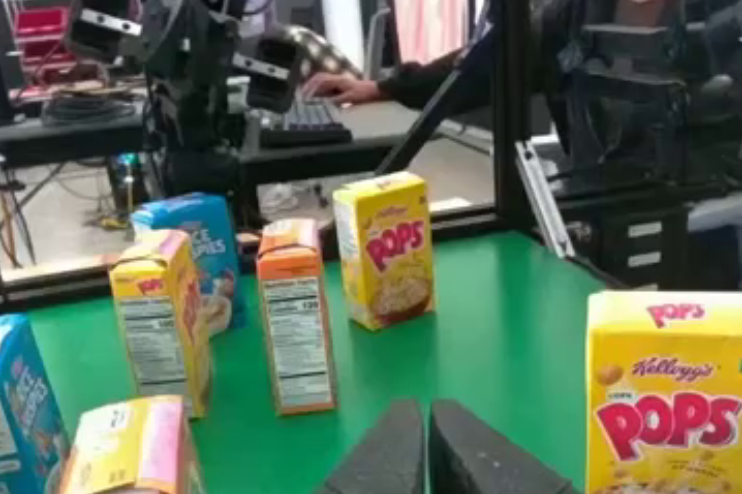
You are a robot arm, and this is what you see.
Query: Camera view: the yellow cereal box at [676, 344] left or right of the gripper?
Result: Right
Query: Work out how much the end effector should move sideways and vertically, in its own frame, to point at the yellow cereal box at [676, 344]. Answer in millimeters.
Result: Right 129 millimeters, down 60 millimeters
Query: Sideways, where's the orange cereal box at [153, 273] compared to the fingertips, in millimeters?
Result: Left 147 millimeters
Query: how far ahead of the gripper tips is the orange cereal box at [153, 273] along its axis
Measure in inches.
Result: 12.6 inches
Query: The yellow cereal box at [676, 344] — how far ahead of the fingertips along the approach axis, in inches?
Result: 7.0 inches
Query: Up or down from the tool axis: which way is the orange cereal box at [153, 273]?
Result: Down
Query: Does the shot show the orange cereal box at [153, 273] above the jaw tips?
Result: Yes
